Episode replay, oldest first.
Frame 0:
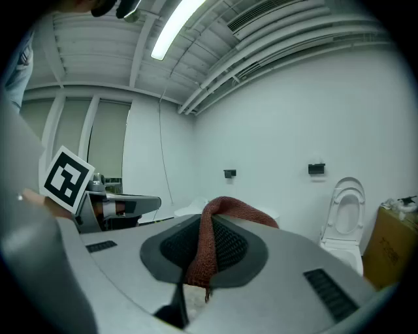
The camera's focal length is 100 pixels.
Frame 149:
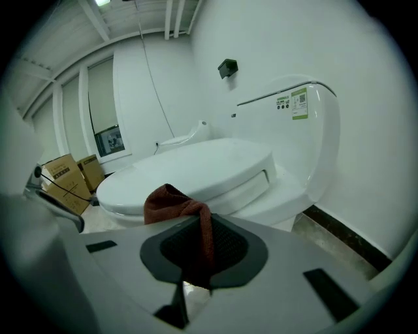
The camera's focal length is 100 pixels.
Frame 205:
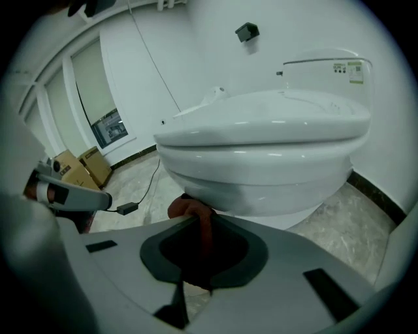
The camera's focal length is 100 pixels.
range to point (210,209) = 0.10 m
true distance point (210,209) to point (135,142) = 1.93 m
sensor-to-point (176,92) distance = 1.34 m
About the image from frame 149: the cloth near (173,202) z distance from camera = 0.11 m
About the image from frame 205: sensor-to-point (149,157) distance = 1.43 m
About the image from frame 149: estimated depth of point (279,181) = 0.20 m
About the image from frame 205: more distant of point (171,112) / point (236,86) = point (171,112)
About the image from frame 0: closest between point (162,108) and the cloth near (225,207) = the cloth near (225,207)
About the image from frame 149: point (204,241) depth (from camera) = 0.09 m
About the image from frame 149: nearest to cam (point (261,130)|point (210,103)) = point (261,130)
